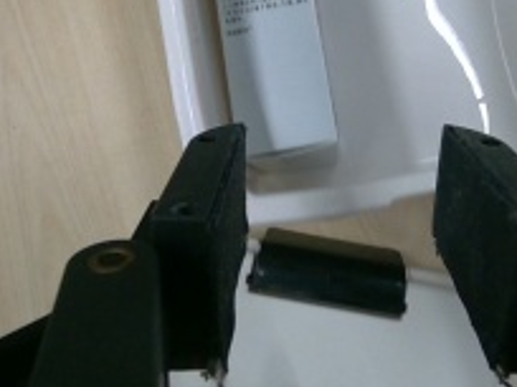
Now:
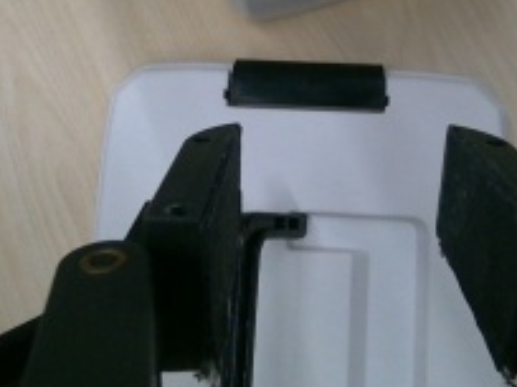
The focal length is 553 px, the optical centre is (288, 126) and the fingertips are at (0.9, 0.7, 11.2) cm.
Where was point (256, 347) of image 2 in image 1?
out of view
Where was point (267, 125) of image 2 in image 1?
[285, 315]
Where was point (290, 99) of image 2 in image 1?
[310, 294]
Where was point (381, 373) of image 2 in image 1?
out of view
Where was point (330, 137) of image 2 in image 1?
[346, 337]
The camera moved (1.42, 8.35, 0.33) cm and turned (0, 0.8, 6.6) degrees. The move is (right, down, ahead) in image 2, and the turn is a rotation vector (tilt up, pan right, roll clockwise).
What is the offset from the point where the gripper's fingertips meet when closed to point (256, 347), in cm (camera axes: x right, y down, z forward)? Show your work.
In image 1: out of view, so can't triangulate
Depth ~ 22.4 cm
Right of the camera = (x - centre x) * depth / focal length = (256 - 288) * 22.4 / 553 = -1.3 cm
Down from the camera = (y - centre y) * depth / focal length = (347 - 126) * 22.4 / 553 = 9.0 cm
Offset = (right, down, depth) - fingertips = (-1.3, 9.0, 22.4) - (0.9, 0.7, 11.2) = (-2.2, 8.3, 11.2) cm
Between the fingers? no
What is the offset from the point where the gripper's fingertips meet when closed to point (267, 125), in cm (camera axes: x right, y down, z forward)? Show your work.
In image 1: (285, 315)
Lens distortion: small
Without the rotation = (285, 315) rotated by (0, -0.8, -6.6) degrees = (299, 315)
Parallax in y = 315 - 125 = 190 px
Pixels from centre = 315 - 126 = 189 px
Depth = (focal length * move down - pixels from centre * move ahead) / parallax = (553 * 8.35 - 189 * 0.33) / 190 = (4617.55 - 62.37) / 190 = 4555.18 / 190 = 24.0 cm
Right of the camera = (x - centre x) * depth / focal length = (267 - 288) * 24.0 / 553 = -0.9 cm
Down from the camera = (y - centre y) * depth / focal length = (125 - 126) * 24.0 / 553 = 0.0 cm
Offset = (right, down, depth) - fingertips = (-0.9, 0.0, 24.0) - (0.9, 0.7, 11.2) = (-1.8, -0.7, 12.8) cm
Between the fingers? no
